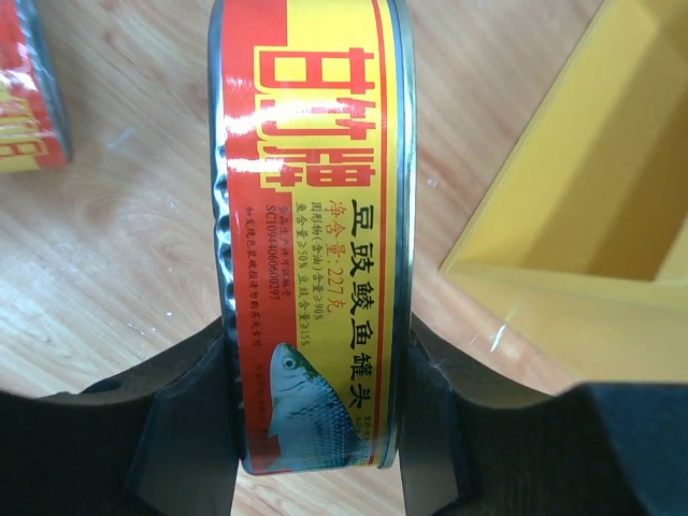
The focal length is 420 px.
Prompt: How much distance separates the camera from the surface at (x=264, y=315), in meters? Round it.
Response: 0.09 m

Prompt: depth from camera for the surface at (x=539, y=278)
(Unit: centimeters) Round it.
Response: 25 cm

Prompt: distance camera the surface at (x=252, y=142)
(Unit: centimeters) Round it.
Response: 9 cm

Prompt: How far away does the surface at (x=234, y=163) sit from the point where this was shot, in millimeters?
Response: 87 mm

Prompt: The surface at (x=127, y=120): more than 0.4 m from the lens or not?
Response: no

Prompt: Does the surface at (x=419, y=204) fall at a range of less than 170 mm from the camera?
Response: no

